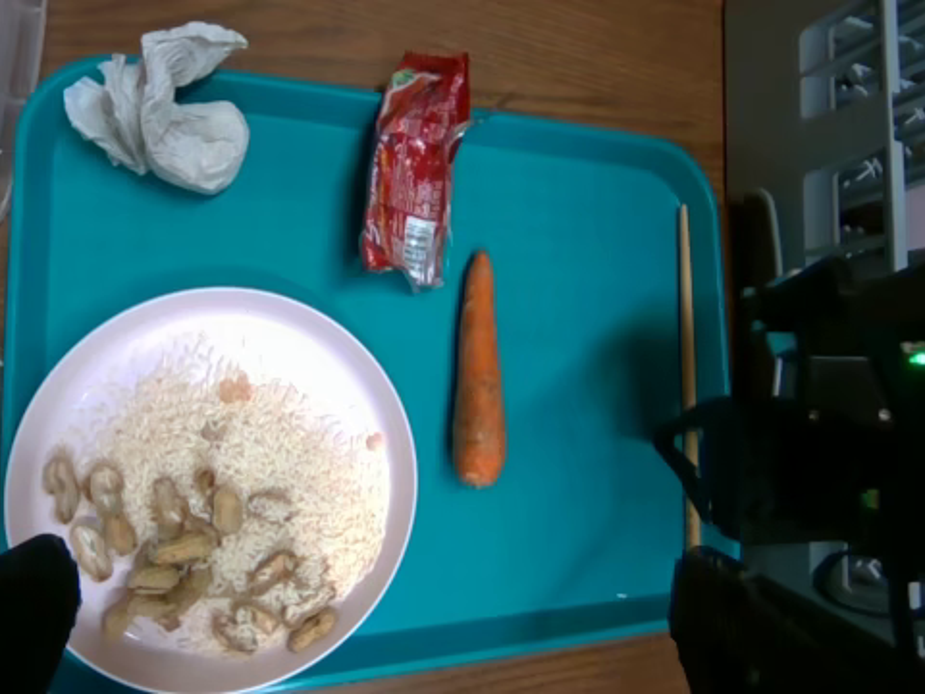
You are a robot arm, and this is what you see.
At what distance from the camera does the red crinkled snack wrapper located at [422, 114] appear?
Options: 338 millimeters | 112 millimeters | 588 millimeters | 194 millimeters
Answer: 338 millimeters
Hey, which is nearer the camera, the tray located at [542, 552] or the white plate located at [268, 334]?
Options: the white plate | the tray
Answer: the white plate
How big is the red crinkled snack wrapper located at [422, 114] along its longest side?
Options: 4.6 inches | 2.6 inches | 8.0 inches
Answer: 4.6 inches
